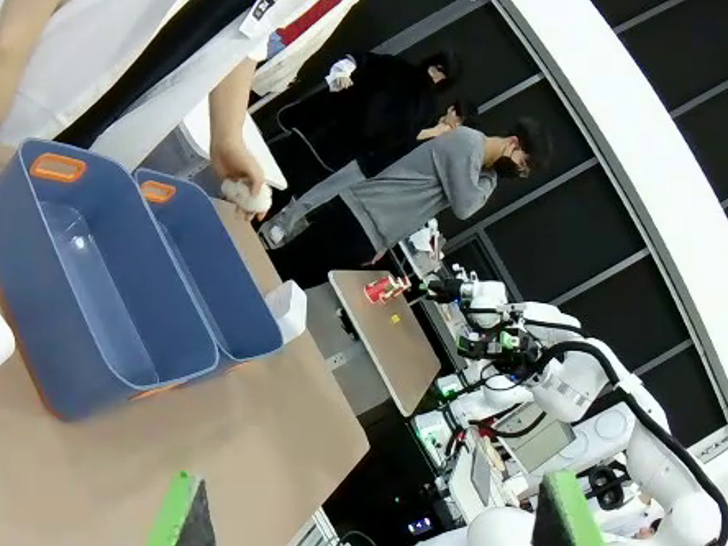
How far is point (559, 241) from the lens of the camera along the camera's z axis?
4.191 meters

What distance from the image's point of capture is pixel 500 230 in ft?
14.126

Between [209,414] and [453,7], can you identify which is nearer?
[209,414]

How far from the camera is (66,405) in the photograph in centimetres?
48.1

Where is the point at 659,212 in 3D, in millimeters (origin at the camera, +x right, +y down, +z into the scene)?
(2059, -452, 3792)

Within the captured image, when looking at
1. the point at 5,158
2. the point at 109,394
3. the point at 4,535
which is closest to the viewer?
the point at 4,535

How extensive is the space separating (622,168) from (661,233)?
53.3 centimetres

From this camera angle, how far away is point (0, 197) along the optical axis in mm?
493

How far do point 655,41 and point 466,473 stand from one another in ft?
11.113

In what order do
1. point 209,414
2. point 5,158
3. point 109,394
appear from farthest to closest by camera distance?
point 209,414, point 5,158, point 109,394

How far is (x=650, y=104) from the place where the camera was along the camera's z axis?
12.489 feet

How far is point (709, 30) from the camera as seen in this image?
3.619 meters

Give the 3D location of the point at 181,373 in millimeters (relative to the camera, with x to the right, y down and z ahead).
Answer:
(-210, 113, 653)

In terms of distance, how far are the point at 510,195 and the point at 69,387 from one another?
409.3 cm

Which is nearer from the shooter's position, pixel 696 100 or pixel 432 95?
pixel 432 95

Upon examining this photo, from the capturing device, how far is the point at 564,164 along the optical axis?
13.671 ft

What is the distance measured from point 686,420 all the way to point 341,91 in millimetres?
3355

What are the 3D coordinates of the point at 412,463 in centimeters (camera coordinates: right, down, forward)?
(17.2, 66.4, 200.7)

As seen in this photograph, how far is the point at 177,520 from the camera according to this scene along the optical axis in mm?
112

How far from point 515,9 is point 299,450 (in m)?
4.129

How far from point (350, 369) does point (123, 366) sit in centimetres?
151.7

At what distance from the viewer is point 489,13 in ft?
14.141

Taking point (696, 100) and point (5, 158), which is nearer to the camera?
point (5, 158)
